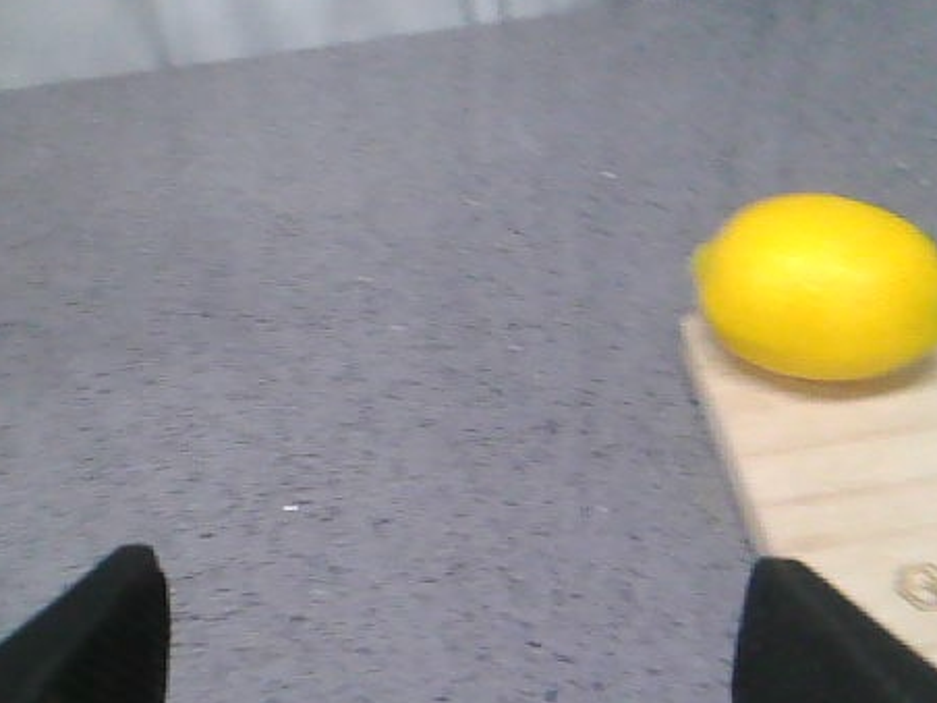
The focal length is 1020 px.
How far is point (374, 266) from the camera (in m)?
0.485
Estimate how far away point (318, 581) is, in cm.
35.7
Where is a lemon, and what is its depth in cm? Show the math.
Pixel: (826, 287)
Edge pixels: (779, 196), (869, 376)
Span in the image = sqrt((869 - 779)**2 + (376 - 196)**2) = 201 px
Physical span ~ 7.0 cm
Distance from the camera = focal length * physical span / span in the image = 1020 * 7.0 / 201 = 35.5 cm
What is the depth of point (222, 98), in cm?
62.4
